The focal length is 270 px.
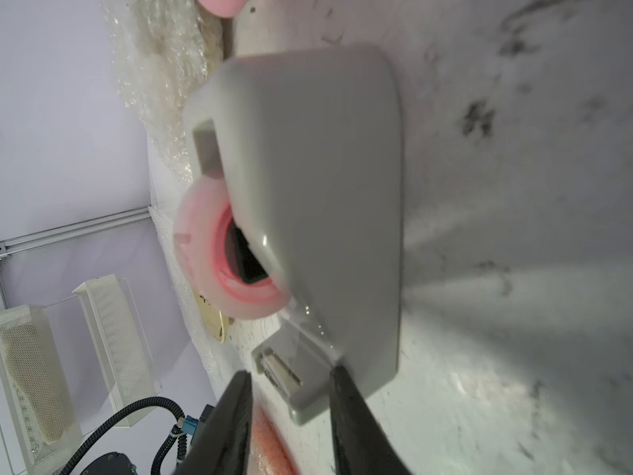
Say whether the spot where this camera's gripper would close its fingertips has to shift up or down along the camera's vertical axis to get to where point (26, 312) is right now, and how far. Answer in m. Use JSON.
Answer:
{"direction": "down", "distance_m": 0.107}

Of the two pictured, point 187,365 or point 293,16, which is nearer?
point 293,16

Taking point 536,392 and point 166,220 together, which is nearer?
point 536,392

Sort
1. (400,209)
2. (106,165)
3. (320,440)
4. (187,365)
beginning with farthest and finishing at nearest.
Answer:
(187,365), (106,165), (320,440), (400,209)

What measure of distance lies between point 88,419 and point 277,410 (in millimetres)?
722

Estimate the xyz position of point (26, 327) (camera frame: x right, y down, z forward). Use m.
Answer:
(-0.642, 0.186, 0.521)

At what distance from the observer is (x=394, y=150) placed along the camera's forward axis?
0.082 m

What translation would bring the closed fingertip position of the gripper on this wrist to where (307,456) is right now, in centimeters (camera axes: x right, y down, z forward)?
(0.2, 12.6, 13.6)

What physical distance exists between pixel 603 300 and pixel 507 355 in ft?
0.084

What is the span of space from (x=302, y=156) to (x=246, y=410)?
0.249ft

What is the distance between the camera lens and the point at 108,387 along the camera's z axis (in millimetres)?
611

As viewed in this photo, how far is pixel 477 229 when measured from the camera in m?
0.074

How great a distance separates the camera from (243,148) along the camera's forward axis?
6.2 centimetres

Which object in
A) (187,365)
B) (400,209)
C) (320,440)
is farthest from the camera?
(187,365)

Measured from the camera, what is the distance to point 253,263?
0.084 m

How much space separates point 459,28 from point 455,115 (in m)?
0.017

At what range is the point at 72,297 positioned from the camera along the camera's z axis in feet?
2.128

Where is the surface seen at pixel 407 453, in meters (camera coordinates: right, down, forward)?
(0.039, 0.089, 0.124)

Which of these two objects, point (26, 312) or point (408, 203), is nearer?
point (408, 203)

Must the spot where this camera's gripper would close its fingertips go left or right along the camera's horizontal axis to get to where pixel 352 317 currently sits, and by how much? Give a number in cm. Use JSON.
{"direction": "right", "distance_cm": 2.2}

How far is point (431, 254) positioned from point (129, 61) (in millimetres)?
193

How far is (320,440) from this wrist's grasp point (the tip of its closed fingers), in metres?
0.140

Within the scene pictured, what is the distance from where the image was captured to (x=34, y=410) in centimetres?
49.6

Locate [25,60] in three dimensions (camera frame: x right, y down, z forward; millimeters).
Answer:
(-337, -191, 269)

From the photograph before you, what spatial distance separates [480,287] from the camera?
78 mm

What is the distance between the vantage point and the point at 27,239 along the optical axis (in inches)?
24.41

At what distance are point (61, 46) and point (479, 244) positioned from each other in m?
0.444
